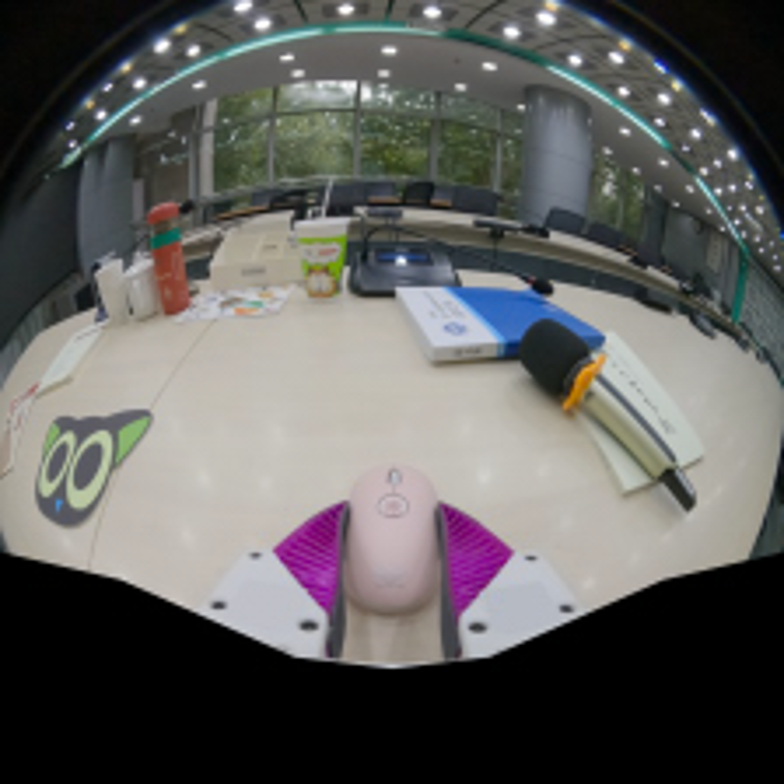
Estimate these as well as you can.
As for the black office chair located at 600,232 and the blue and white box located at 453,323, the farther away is the black office chair.
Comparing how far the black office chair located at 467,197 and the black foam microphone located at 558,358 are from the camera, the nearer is the black foam microphone.
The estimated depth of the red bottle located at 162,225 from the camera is thirty-six centimetres.
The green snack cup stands thirteen centimetres high.
